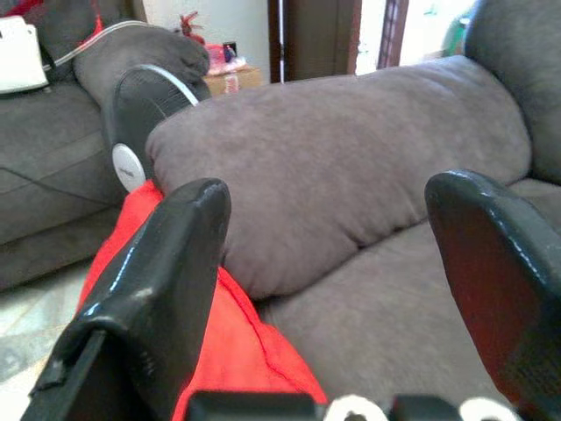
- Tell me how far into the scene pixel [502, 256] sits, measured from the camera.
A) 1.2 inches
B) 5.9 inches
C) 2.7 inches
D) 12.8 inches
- C
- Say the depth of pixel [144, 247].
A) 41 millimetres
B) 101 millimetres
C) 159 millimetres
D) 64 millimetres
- D
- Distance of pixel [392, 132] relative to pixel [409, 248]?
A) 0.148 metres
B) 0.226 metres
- A
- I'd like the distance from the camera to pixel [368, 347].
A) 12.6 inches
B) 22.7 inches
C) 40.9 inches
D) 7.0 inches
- A
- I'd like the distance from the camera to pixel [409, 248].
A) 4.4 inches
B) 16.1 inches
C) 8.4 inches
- B
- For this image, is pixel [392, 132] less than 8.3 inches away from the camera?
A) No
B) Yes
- A
